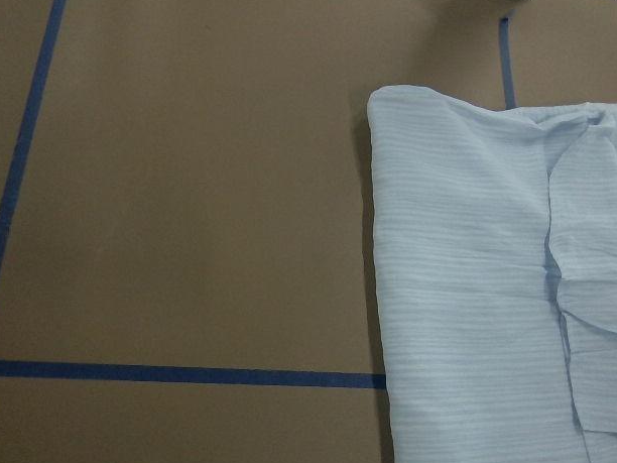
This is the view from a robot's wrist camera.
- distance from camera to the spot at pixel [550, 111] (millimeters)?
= 429
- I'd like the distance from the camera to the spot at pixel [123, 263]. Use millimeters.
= 324
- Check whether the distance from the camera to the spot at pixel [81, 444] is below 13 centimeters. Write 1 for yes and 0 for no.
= 0
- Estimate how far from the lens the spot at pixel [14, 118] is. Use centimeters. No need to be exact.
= 34
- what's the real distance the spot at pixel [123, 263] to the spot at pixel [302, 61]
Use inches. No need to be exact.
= 9
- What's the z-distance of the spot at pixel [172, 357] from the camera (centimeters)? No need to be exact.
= 31
